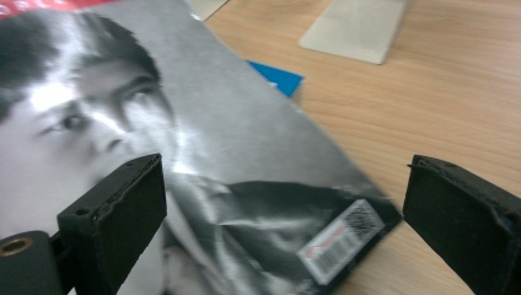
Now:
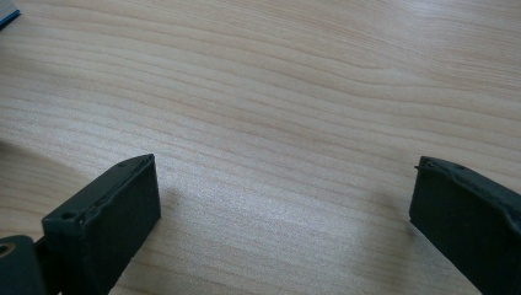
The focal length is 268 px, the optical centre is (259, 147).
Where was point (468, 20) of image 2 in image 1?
out of view
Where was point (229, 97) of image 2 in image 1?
hidden
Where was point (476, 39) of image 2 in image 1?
out of view
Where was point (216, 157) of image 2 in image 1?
hidden
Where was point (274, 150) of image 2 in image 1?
out of view
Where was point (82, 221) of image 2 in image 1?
on the gripper
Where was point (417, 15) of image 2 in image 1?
out of view
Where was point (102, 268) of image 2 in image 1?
on the gripper
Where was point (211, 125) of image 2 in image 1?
hidden
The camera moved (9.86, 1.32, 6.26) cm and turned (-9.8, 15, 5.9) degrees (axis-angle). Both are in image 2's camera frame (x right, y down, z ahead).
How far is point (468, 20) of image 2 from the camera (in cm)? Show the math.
Same point in image 1: out of view, so can't triangulate
Estimated depth ~ 15.3 cm
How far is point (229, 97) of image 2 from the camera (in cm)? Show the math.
Same point in image 1: hidden, so can't triangulate
Estimated depth ~ 12.2 cm
